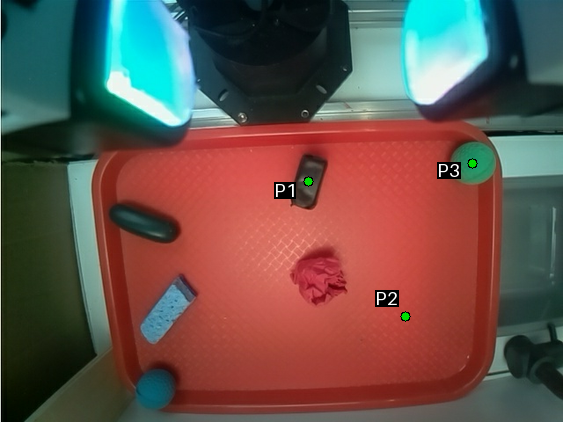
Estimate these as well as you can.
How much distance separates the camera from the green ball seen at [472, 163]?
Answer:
About 26.0 centimetres
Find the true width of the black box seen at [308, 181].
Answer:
About 2.3 centimetres
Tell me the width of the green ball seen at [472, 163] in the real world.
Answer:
About 3.9 centimetres
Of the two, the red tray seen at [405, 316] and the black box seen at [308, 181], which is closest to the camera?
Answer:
The black box
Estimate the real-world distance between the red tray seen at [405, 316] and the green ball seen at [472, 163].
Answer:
About 17.0 centimetres
